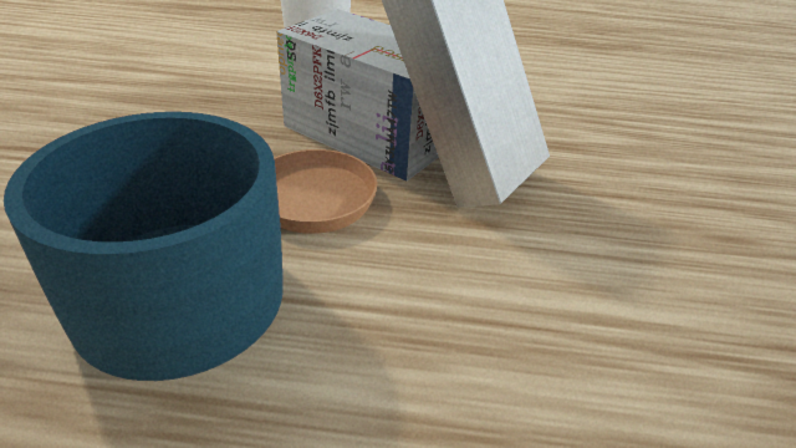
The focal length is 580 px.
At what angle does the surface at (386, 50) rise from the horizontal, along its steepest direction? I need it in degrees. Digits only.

0

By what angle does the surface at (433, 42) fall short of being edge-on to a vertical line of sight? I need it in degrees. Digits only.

0

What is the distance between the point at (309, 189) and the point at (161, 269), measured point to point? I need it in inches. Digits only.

5

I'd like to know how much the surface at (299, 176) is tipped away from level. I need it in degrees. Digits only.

0

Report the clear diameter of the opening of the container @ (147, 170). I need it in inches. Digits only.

3

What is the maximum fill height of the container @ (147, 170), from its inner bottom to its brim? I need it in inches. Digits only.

2

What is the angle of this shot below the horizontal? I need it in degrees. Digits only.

38

